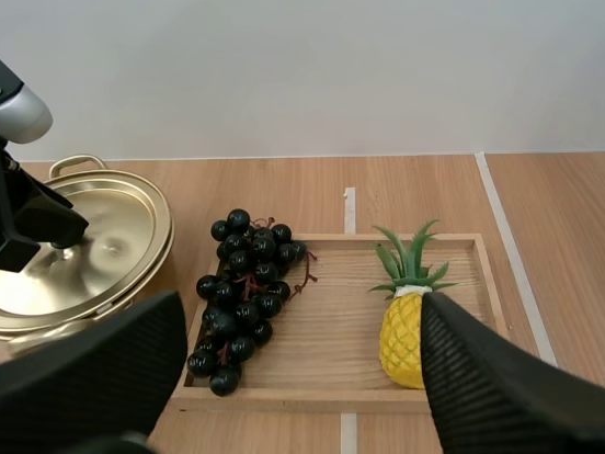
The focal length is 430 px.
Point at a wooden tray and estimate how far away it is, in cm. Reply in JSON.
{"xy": [319, 365], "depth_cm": 34.2}
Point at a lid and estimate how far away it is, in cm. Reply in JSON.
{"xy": [76, 281], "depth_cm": 33.0}
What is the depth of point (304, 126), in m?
0.514
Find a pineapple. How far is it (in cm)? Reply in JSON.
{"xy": [399, 339], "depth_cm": 30.0}
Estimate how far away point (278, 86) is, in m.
0.477
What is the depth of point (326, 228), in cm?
45.8
